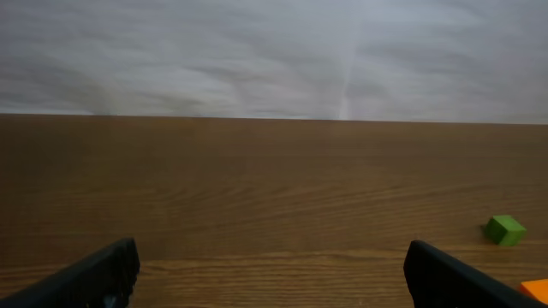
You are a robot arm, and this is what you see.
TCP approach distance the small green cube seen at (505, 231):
0.198 m
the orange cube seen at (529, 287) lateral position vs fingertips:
0.274 m right
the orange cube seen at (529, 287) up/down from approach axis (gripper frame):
0.183 m down
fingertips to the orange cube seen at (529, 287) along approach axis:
0.137 m
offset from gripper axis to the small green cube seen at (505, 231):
0.286 m right / 0.160 m down
